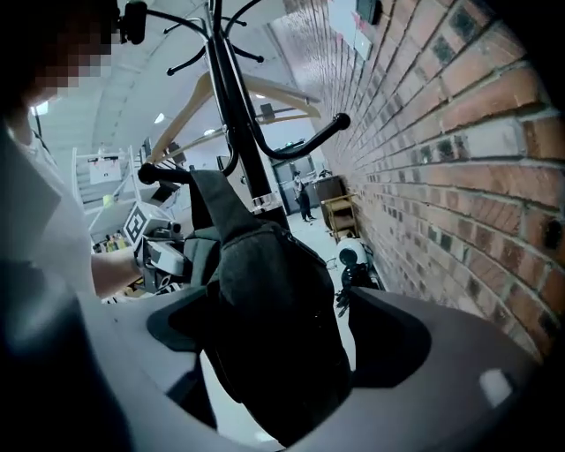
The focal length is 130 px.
Q: In three-dimensional space, how far apart are the spot at <345, 262> and the spot at <339, 191>?
(A) 0.74 m (B) 1.26 m
A: (B)
Q: How far off is the spot at <339, 191> from whoever took this picture?
(A) 1.13 m (B) 6.53 m (C) 3.63 m (D) 2.02 m
A: (D)
Q: please estimate depth for the spot at <355, 163>
(A) 1.55 m (B) 1.01 m
A: (B)
Q: From the camera's point of view, is the spot at <395, 216> or the spot at <334, 200> farther away?
(A) the spot at <395, 216> (B) the spot at <334, 200>
A: (B)
Q: How far does the camera sit from the spot at <345, 262>?
(A) 2.63 m (B) 1.21 m (C) 0.26 m (D) 0.56 m
A: (B)
Q: is the camera less than 2 m away from the spot at <201, 150>
(A) No (B) Yes
A: (A)
Q: Between the spot at <201, 150> and the spot at <334, 200>, what's the distance?
(A) 3.67 m (B) 1.76 m (C) 5.31 m (D) 2.54 m
A: (C)
